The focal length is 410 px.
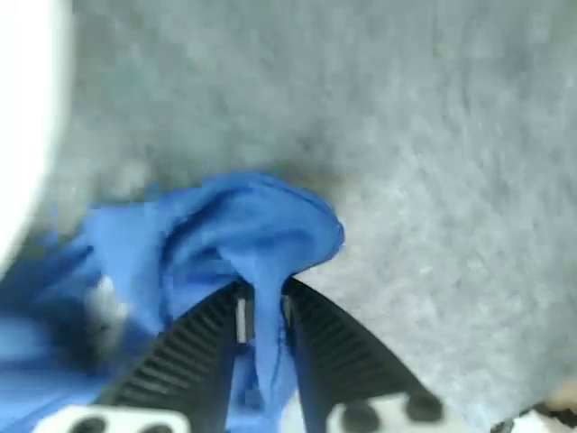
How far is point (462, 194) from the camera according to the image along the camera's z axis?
13.2 centimetres

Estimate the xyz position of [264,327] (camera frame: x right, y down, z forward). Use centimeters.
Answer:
(-0.7, 3.3, 12.2)

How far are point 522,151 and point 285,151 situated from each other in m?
0.074

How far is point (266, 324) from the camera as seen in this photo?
121 mm

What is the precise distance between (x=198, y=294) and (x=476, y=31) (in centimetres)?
10.6

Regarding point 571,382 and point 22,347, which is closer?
point 22,347

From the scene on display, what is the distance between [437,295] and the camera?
15.0 cm

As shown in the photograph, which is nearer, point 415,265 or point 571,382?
point 415,265

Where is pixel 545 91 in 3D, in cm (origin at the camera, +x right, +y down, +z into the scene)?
(7.5, -3.6, 11.8)

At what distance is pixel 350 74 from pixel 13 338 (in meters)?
0.114

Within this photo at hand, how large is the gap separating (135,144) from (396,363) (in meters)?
0.086

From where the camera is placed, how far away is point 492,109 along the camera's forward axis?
11.9cm

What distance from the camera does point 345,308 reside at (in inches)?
5.84

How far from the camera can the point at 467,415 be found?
0.593ft

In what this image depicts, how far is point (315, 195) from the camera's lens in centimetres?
12.5

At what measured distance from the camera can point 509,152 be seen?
126 millimetres

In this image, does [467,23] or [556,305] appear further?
[556,305]
